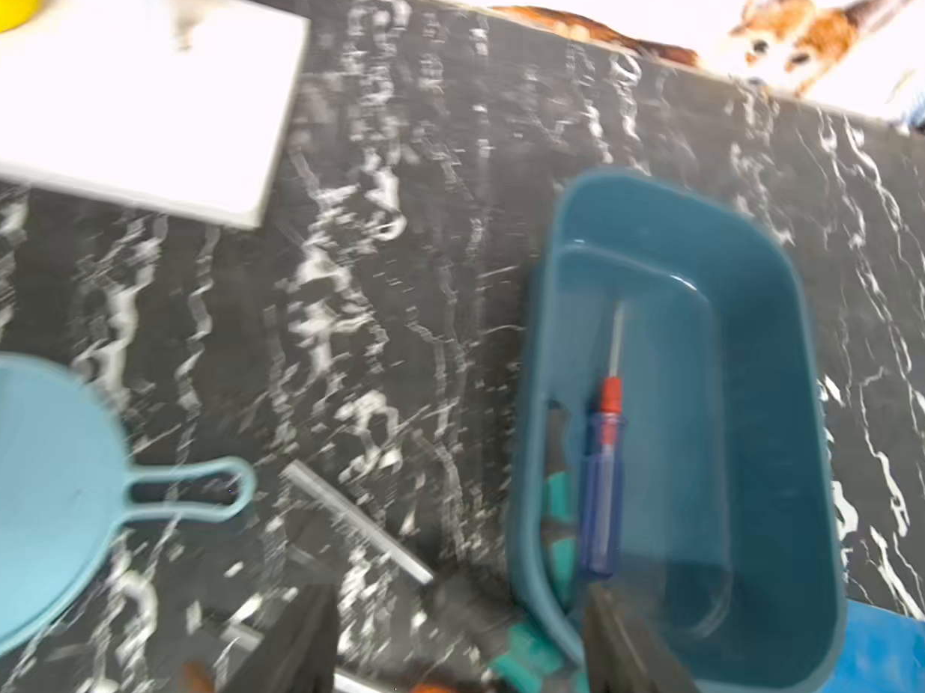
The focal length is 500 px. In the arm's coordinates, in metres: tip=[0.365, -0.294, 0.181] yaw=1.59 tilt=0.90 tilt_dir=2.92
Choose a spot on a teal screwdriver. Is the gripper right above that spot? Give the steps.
Teal screwdriver: pixel (523, 657)
Going straight down, the gripper lands at: (365, 578)
Offset right in the image ≈ 0.069 m
Offset up in the image ≈ -0.031 m
Image right, in the arm's axes = (cos(yaw), sin(yaw)) = (cos(1.59), sin(1.59)) = (-0.019, 1.000)
Image up, in the arm's axes = (-sin(yaw), cos(yaw)) = (-1.000, -0.019)
Move = offset right * image right + offset up * image up = 0.069 * (-0.019, 1.000) + (-0.031) * (-1.000, -0.019) = (0.030, 0.070) m
Target = tip + move = (0.365, -0.294) + (0.030, 0.070) = (0.395, -0.224) m
Distance to move = sqrt(0.030^2 + 0.070^2) = 0.076 m
Lined up (within 0.02 m)? 0.076 >= 0.02, so no
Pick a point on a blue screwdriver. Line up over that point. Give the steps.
Blue screwdriver: pixel (603, 463)
Going straight down, the gripper lands at: (365, 578)
Offset right in the image ≈ 0.130 m
Offset up in the image ≈ 0.055 m
Image right, in the arm's axes = (cos(yaw), sin(yaw)) = (cos(1.59), sin(1.59)) = (-0.019, 1.000)
Image up, in the arm's axes = (-sin(yaw), cos(yaw)) = (-1.000, -0.019)
Move = offset right * image right + offset up * image up = 0.130 * (-0.019, 1.000) + 0.055 * (-1.000, -0.019) = (-0.057, 0.129) m
Target = tip + move = (0.365, -0.294) + (-0.057, 0.129) = (0.308, -0.165) m
Distance to move = sqrt((-0.057)^2 + 0.129^2) = 0.141 m
Lined up before moving (within 0.02 m)? 0.141 >= 0.02, so no
